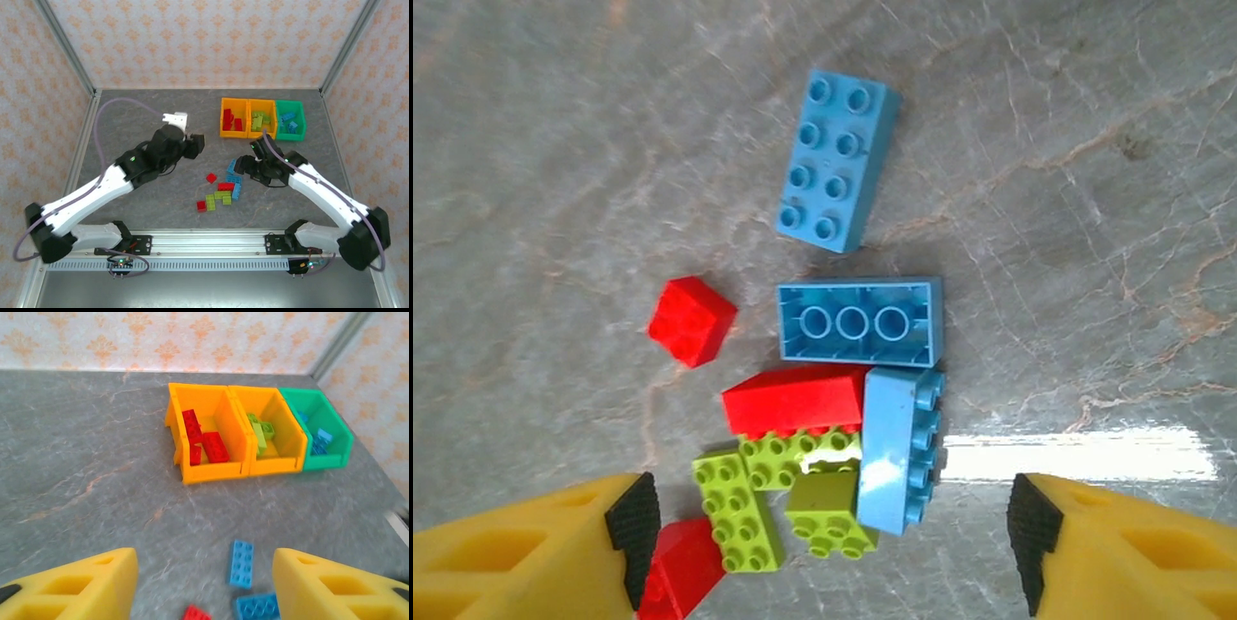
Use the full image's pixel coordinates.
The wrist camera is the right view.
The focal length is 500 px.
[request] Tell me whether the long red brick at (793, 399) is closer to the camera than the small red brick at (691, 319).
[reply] Yes
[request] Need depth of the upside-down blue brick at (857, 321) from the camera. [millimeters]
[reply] 201
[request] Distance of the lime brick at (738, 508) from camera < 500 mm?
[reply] Yes
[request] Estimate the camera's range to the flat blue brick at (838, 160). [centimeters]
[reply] 19.1
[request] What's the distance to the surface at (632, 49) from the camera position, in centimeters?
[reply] 24.5
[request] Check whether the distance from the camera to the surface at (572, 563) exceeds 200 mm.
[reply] No
